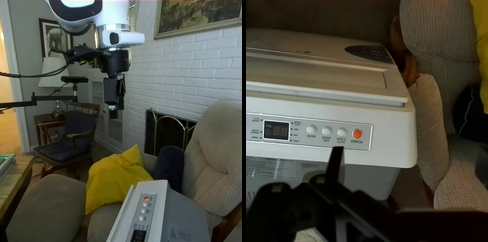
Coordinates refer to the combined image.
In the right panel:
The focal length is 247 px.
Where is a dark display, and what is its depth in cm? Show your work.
Pixel: (276, 130)
Endpoints: (263, 129), (288, 131)
Span in pixels = sqrt((288 - 263)**2 + (131 - 129)**2) = 25 px
Physical span ~ 4.0 cm
Depth = focal length * physical span / span in pixels = 247 * 4.0 / 25 = 39.5 cm
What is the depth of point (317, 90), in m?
0.41
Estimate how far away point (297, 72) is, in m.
0.46
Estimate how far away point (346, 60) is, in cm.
54.6
